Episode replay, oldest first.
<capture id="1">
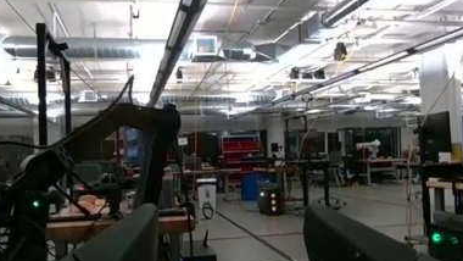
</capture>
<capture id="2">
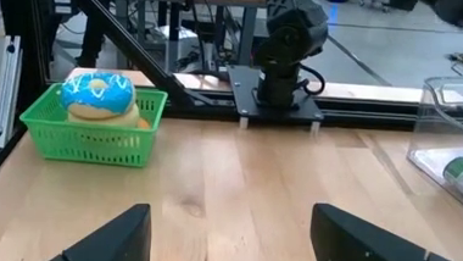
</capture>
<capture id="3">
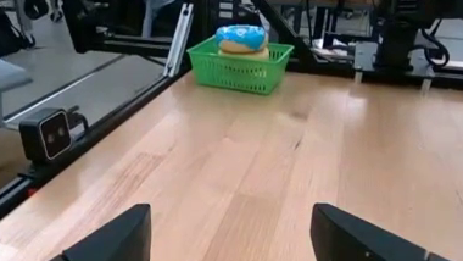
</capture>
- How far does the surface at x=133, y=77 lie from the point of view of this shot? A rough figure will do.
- Roughly 10ft from the viewpoint.
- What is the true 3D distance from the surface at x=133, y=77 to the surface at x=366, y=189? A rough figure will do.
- approx 9ft
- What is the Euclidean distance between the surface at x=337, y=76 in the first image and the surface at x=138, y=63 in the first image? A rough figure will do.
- Around 10ft.
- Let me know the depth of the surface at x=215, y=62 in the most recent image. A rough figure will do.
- Depth: 2ft.
